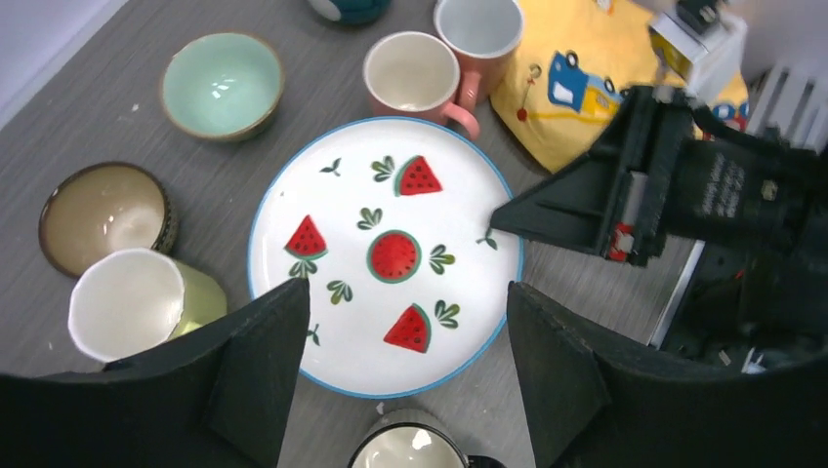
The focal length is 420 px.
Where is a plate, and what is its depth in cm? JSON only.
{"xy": [381, 202], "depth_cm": 31.7}
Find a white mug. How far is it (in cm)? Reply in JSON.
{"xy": [406, 443], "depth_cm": 30.9}
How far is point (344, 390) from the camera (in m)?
0.28
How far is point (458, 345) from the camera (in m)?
0.29
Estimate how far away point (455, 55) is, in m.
0.37
